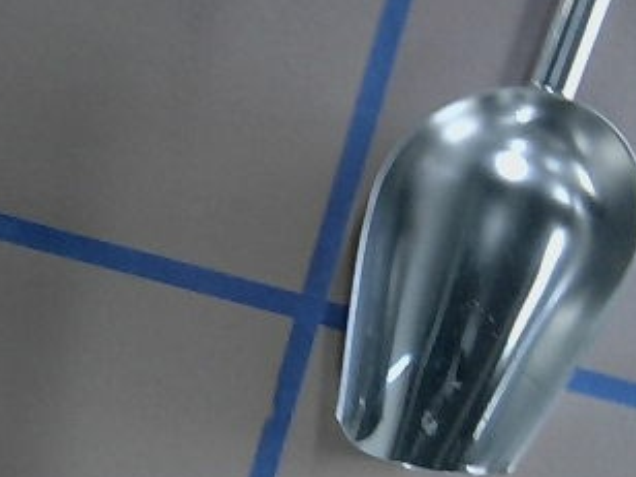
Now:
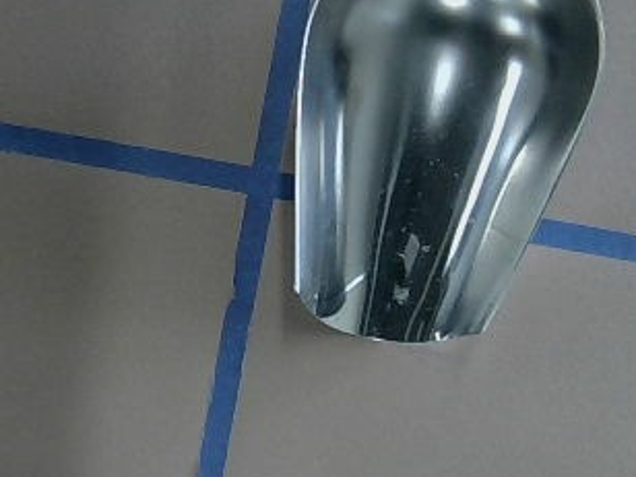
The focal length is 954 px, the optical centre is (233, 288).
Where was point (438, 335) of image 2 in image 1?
[468, 467]
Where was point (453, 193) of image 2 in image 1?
[491, 339]
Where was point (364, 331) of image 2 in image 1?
[394, 457]
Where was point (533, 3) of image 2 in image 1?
[584, 178]
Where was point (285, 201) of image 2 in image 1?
[331, 328]
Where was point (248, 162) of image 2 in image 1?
[299, 288]
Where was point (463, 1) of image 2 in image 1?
[520, 165]
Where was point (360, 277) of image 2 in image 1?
[396, 407]
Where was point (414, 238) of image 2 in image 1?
[450, 376]
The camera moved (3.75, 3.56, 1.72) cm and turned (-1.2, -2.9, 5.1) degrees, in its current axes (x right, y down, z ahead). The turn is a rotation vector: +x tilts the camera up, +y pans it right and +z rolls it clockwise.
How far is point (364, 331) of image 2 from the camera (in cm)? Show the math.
Same point in image 1: (394, 457)
Lens distortion: small
Corrected for the turn = (394, 457) rotated by (1.2, 2.9, -5.1) degrees = (457, 421)
Disparity in x = 457 − 364 = 93 px
Pixels from centre = 457 − 233 = 224 px
Depth = (focal length × move right − pixels from centre × move ahead) ÷ disparity = (954 × 3.75 − 224 × 1.72) ÷ 93 = (3577.5 − 385.28) ÷ 93 = 3192.22 ÷ 93 = 34.3 cm
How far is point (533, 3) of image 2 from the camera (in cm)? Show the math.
Same point in image 1: (584, 178)
Lens distortion: small
Corrected for the turn = (584, 178) rotated by (1.2, 2.9, -5.1) degrees = (629, 122)
Disparity in y = 122 − 3 = 119 px
Pixels from centre = 122 − 288 = -166 px
Depth = (focal length × move down − pixels from centre × move ahead) ÷ disparity = (954 × 3.56 − (-166) × 1.72) ÷ 119 = (3396.24 − (-285.52)) ÷ 119 = 3681.76 ÷ 119 = 30.9 cm
